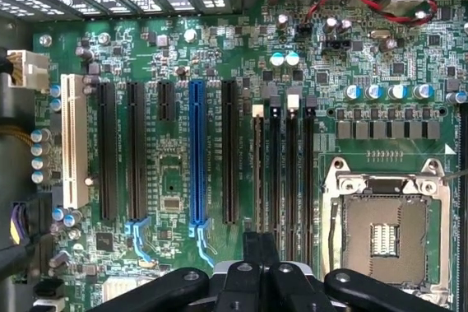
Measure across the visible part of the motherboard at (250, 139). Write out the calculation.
Physical span ≈ 27.3 cm
Endpoints: (34, 142), (461, 137)
Span in pixels = √((461 − 34)² + (142 − 137)²) = 427 px
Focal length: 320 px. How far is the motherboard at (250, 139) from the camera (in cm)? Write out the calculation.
Depth = focal length × physical span ÷ span in pixels = 320 × 27.3 ÷ 427 = 20.5 cm
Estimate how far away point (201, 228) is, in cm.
19.9
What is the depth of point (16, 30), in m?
0.21
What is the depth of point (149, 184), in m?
0.22
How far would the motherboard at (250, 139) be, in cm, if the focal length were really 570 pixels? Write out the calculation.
Depth = focal length × physical span ÷ span in pixels = 570 × 27.3 ÷ 427 = 36.4 cm
